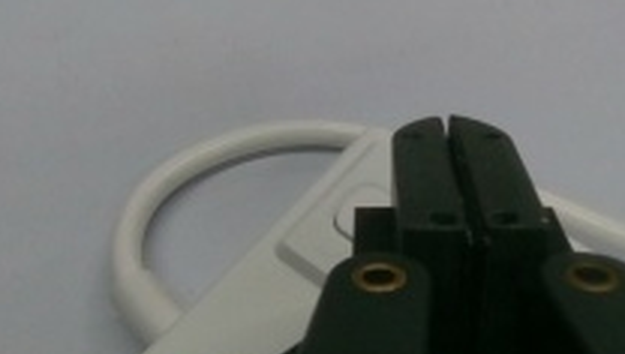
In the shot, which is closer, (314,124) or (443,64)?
(314,124)

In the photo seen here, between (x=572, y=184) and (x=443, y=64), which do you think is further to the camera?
(x=443, y=64)

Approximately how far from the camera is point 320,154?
18.5 cm

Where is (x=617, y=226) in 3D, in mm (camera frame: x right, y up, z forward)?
(77, -13, 158)

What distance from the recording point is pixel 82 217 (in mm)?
172

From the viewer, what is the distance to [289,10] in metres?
0.22

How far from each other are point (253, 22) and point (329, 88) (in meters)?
0.04

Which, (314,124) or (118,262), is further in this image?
(314,124)

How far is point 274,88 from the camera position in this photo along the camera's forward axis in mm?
199

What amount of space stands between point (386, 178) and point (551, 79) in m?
0.09

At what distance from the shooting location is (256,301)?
0.431 ft

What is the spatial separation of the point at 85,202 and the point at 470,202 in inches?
4.76

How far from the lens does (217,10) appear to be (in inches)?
8.61

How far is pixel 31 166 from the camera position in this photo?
182 millimetres

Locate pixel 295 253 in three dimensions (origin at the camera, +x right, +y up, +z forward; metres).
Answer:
(-0.003, -0.015, 0.136)

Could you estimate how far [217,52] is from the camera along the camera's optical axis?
20.7cm

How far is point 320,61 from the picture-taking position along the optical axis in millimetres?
206

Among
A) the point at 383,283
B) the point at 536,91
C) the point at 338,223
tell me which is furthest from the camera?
the point at 536,91

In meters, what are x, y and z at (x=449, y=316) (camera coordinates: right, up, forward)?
(0.016, -0.016, 0.077)

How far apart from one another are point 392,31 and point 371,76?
0.89 inches

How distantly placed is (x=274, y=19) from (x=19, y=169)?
0.293 feet

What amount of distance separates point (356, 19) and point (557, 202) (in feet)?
0.30

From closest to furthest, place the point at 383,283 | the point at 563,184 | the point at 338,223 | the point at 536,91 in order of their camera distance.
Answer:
1. the point at 383,283
2. the point at 338,223
3. the point at 563,184
4. the point at 536,91
